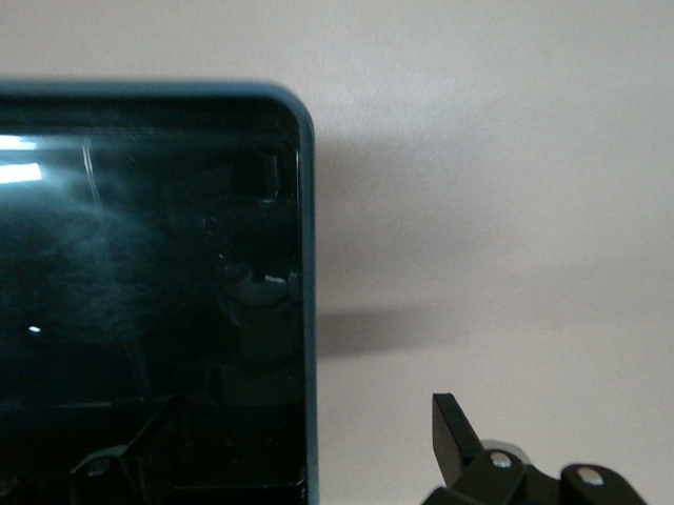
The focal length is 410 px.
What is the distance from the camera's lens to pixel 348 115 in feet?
0.647

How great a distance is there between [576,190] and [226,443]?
23.5cm

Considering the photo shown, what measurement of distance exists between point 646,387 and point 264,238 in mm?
242

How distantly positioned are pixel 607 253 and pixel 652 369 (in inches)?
3.26

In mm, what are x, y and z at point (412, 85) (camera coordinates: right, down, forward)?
(35, -81, 195)

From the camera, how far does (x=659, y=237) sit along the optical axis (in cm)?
21.9

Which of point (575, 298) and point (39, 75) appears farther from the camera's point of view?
point (575, 298)

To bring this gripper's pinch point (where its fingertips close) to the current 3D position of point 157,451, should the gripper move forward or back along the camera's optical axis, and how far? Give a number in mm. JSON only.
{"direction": "back", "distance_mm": 44}

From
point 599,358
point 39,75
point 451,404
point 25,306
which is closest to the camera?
point 451,404

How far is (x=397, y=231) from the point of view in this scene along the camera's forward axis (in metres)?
0.213

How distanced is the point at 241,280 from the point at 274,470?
0.114 metres

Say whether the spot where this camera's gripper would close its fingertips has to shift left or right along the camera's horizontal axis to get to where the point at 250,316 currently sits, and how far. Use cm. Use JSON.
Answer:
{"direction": "left", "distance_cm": 3.6}

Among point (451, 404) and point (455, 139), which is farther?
point (455, 139)

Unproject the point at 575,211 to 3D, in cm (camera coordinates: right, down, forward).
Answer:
(12.5, -2.2, 21.4)

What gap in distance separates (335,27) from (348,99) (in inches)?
1.26

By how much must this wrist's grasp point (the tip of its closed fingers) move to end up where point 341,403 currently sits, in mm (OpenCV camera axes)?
(12, 28, 74)

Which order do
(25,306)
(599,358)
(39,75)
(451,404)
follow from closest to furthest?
(451,404), (39,75), (25,306), (599,358)

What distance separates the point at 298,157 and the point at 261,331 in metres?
0.103

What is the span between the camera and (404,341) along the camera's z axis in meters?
0.229

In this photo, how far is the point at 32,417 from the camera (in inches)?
8.78

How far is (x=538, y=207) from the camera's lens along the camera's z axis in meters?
0.212

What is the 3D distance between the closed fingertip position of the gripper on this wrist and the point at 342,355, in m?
0.068

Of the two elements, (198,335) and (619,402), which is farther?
(619,402)

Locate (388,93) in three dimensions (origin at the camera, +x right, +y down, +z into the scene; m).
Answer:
(0.023, -0.077, 0.195)

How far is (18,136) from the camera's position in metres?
0.187

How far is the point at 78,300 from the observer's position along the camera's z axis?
21.0 centimetres

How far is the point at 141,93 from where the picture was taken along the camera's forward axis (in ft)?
0.547
